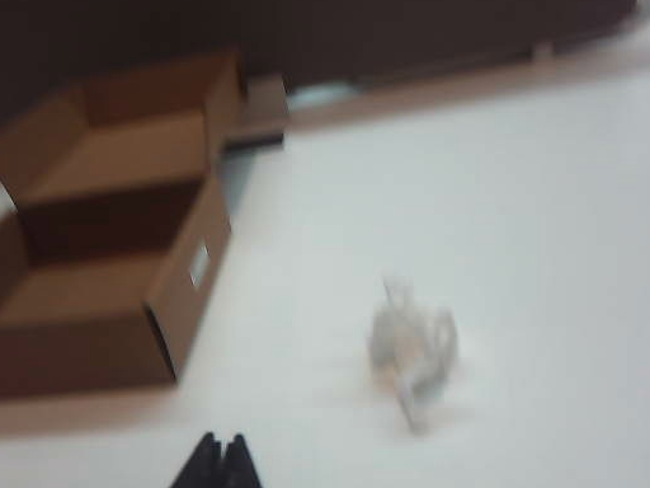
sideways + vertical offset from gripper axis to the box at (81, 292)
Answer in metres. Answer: Left 0.165 m and down 0.218 m
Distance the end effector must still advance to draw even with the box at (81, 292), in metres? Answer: 0.326 m
